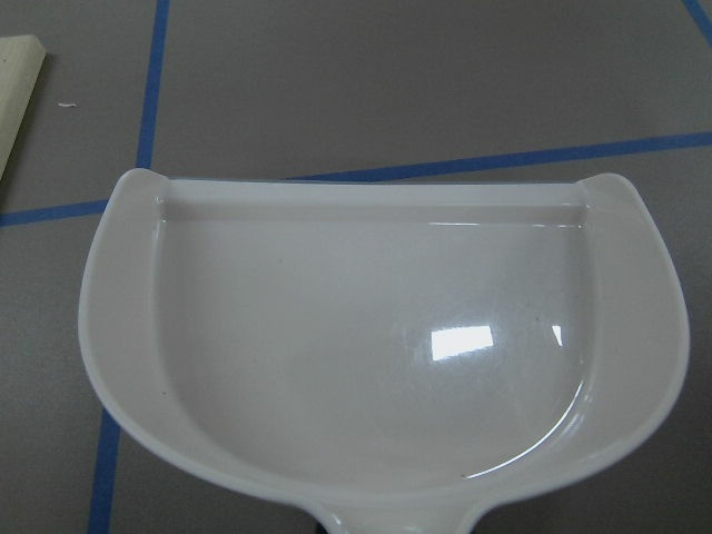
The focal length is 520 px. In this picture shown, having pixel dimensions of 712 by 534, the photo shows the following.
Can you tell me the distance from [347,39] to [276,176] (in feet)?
0.422

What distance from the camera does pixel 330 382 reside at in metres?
0.244

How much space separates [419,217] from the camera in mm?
274

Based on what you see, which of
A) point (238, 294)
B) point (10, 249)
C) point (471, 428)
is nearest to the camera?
point (471, 428)

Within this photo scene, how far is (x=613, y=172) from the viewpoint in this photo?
1.010 ft

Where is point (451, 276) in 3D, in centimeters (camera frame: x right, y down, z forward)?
(4.8, 0.3, 26.2)

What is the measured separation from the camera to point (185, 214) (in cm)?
27.8

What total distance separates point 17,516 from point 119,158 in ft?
0.699

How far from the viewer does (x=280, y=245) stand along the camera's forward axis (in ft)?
0.891

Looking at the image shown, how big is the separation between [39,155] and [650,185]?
1.270ft

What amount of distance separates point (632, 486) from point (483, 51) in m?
0.284

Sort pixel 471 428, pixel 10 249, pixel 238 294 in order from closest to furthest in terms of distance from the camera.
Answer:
pixel 471 428
pixel 238 294
pixel 10 249

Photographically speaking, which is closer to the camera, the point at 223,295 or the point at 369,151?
the point at 223,295

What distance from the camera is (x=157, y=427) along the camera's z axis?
0.673ft

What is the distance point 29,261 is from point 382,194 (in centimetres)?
21.3

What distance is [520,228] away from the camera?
274mm

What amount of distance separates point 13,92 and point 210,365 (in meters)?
0.258

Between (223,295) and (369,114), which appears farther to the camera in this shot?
(369,114)

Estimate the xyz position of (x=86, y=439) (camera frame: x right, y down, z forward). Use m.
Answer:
(-0.134, 0.084, 0.256)

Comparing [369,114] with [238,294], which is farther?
[369,114]

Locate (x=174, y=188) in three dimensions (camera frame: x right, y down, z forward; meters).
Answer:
(-0.098, -0.044, 0.278)

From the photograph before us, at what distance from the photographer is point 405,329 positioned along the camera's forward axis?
0.825ft

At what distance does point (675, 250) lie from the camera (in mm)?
281
